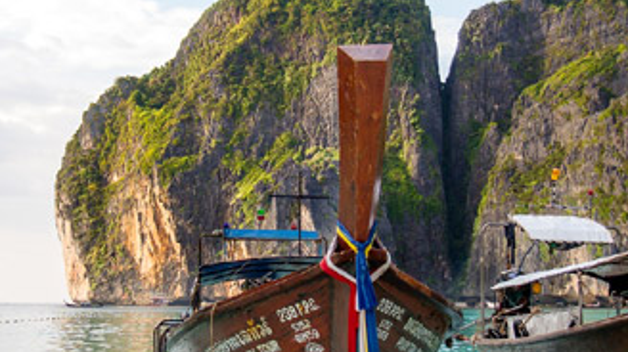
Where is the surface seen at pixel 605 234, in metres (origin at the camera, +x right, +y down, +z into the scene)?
(6.29, 1.25, 19.42)

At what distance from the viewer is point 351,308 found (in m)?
8.26

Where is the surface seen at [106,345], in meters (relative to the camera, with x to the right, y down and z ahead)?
(-7.89, 6.43, 34.61)

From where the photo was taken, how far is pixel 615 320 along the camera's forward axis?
1121cm

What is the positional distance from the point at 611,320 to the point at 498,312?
7.72 metres

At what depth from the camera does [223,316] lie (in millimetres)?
10209

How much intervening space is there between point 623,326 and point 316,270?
184 inches

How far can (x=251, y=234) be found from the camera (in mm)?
15093

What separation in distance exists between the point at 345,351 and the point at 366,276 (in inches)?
44.1

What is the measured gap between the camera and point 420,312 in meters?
9.86

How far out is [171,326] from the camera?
41.8 feet

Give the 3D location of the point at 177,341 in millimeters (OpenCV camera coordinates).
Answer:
(-1860, 2246, 12370)

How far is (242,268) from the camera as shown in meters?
13.0

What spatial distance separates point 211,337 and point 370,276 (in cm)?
319

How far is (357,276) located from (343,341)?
3.30 feet

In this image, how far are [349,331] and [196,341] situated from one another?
3642 millimetres

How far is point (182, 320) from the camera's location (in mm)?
12499

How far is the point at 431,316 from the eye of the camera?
10.2m
